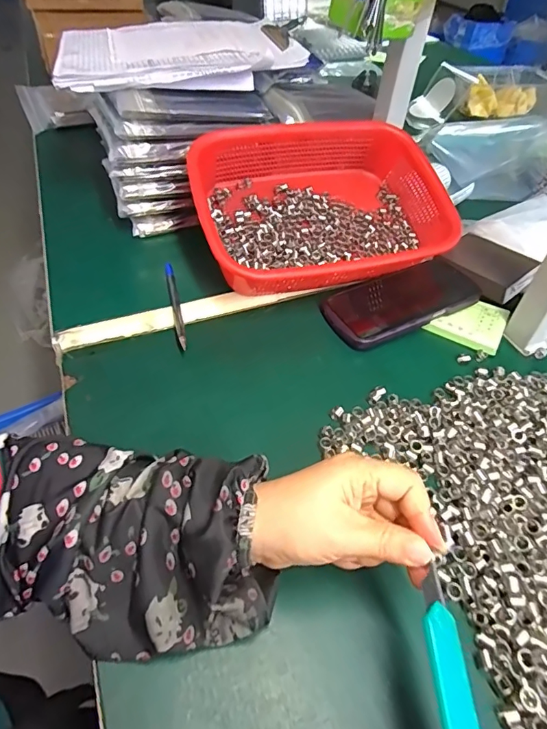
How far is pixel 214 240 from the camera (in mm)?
442

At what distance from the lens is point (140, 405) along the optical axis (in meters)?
0.421

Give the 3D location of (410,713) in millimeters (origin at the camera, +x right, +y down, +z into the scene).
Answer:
(77, 192, 293)

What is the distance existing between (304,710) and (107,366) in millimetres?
291

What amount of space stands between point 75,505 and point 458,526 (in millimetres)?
259

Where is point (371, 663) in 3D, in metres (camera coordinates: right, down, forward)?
(0.059, 0.176, 0.310)

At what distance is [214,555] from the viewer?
0.271m

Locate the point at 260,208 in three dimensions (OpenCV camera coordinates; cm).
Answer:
(-1.6, -19.0, 53.8)

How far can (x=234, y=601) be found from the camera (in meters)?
0.284

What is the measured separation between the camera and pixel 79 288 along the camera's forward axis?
23.53 inches

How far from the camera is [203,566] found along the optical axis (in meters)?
0.274

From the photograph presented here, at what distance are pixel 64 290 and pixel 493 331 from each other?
51.5 centimetres

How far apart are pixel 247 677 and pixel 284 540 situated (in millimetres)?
90

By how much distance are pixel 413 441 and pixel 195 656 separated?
0.215m

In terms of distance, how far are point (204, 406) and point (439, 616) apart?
0.247 meters

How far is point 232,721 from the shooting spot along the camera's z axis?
28.8 cm

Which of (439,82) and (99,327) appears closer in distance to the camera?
(99,327)

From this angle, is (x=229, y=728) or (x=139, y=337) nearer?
(x=229, y=728)

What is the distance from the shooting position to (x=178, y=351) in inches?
17.48

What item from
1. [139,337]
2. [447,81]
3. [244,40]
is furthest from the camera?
[447,81]

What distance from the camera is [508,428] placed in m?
0.400

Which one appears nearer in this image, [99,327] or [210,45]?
[99,327]

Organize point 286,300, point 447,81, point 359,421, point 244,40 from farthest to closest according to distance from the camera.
point 447,81 → point 244,40 → point 286,300 → point 359,421
